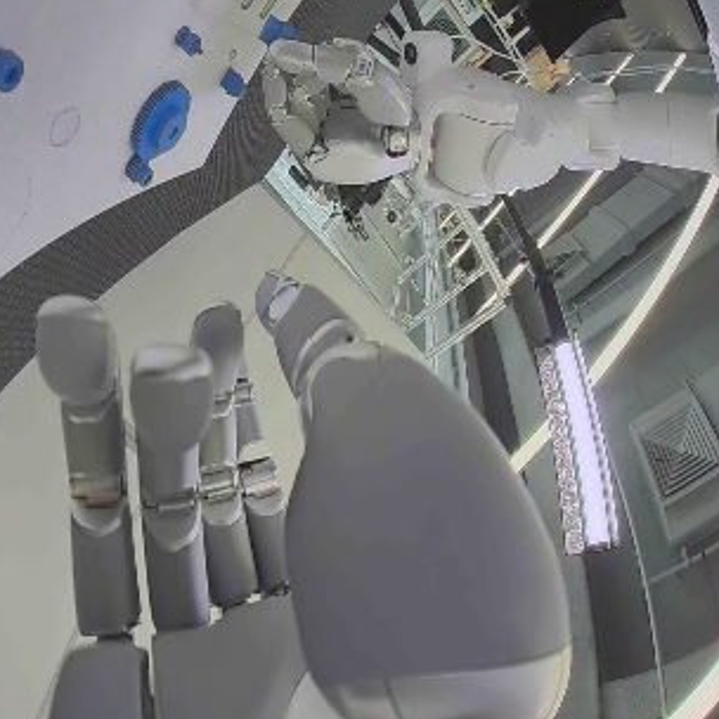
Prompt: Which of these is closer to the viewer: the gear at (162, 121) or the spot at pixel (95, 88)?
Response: the spot at pixel (95, 88)

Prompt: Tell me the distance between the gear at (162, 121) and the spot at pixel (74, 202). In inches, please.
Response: 3.5 inches

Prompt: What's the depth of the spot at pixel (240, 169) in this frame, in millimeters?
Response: 559 millimeters

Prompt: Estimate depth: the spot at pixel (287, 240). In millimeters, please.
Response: 1448 millimeters

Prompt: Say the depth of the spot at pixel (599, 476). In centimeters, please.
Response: 52.4 centimeters

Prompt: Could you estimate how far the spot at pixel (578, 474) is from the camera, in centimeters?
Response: 55.4 centimeters

